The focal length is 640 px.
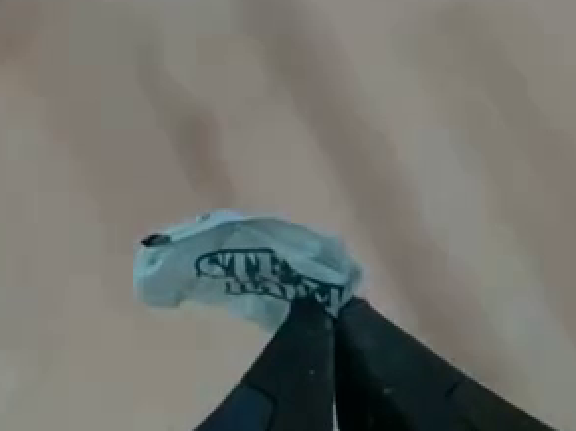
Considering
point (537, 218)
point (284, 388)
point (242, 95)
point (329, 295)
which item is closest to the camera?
point (284, 388)

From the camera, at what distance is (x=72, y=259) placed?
0.794 feet

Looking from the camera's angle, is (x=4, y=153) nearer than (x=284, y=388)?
No

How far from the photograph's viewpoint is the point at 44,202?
0.25 m

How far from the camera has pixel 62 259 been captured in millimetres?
243

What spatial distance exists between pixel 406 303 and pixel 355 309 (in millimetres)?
121

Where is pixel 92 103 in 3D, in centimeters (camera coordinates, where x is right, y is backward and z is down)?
(-8.0, -25.6, -4.5)

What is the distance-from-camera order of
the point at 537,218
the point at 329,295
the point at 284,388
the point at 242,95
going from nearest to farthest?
the point at 284,388, the point at 329,295, the point at 537,218, the point at 242,95

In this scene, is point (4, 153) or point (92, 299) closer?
point (92, 299)

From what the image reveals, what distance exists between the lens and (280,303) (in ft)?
0.37

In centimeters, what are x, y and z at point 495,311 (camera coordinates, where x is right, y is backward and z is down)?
(6.8, -21.3, 3.1)

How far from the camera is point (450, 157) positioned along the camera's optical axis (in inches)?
8.96

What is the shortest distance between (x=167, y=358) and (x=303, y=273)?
0.13m

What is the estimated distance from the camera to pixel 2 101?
10.39 inches

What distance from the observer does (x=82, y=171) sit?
25.0 cm

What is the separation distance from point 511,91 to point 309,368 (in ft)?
0.59

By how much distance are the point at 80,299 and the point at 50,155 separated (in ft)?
0.20

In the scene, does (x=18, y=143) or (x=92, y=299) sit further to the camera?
(x=18, y=143)

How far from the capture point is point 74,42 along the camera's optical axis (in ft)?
0.87

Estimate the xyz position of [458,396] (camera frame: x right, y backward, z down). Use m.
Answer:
(0.018, -0.071, 0.020)

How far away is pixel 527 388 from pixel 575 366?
0.64 inches

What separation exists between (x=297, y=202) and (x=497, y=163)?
7.1cm

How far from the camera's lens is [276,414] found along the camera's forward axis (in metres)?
0.07
